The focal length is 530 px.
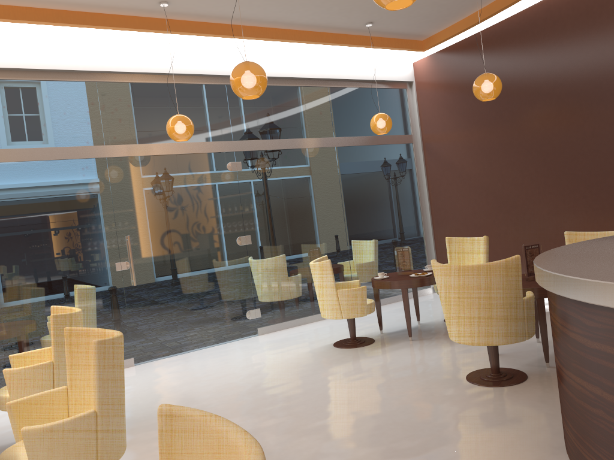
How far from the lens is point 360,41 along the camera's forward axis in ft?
25.0

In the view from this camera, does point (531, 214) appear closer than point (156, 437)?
No

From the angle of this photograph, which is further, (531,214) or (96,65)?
(531,214)

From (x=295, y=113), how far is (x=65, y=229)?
3452mm

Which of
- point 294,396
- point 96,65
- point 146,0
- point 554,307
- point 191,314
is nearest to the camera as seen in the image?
point 554,307

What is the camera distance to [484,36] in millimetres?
7422

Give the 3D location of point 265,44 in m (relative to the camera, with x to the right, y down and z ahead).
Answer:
(-0.55, -2.49, 7.12)

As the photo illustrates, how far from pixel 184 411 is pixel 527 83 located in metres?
6.77

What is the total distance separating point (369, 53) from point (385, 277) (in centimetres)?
382

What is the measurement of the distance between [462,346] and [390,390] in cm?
138

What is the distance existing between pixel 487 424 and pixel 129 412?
2.98 m

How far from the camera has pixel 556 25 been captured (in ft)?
21.1

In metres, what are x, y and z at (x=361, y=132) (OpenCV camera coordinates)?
(0.85, -1.51, 8.22)

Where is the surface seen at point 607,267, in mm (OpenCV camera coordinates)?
(1339, 167, 2372)

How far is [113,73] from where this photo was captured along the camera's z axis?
6352 millimetres

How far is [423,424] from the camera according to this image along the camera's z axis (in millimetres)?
3598

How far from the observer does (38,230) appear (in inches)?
231

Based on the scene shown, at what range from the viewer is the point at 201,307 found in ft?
22.3

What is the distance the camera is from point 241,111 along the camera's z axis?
23.6 feet

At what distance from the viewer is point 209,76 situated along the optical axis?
22.9 feet

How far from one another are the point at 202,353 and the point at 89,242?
74.7 inches

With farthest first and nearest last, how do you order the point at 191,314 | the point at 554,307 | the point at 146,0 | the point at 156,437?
1. the point at 191,314
2. the point at 146,0
3. the point at 156,437
4. the point at 554,307
